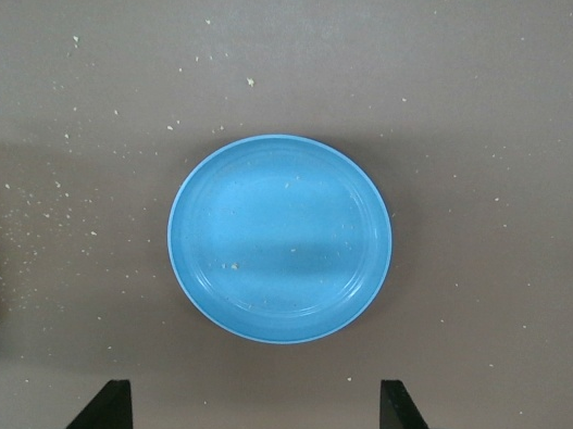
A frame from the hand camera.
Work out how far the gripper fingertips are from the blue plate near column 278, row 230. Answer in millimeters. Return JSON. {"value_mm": 233}
